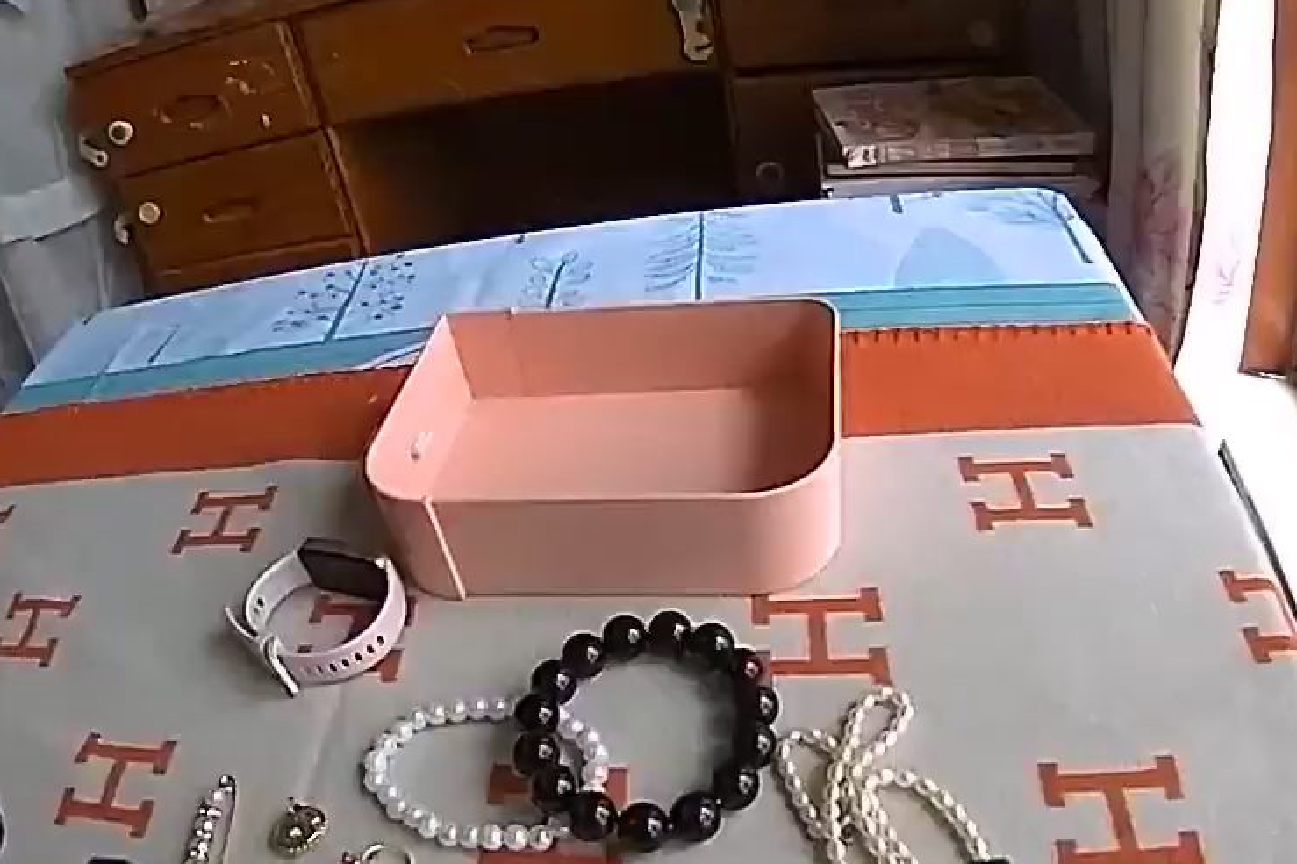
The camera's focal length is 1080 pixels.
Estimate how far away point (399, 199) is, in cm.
142.0
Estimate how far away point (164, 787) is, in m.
0.375
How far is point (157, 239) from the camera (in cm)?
140.2
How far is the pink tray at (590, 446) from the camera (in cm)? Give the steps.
Actual size ≈ 18.9 cm
Opposite edges: (367, 453), (837, 445)
Size in the image = √((837 - 367)² + (453 - 445)²) = 470 px
Depth = focal length · actual size / size in the image = 1080 · 18.9 / 470 = 43.4 cm
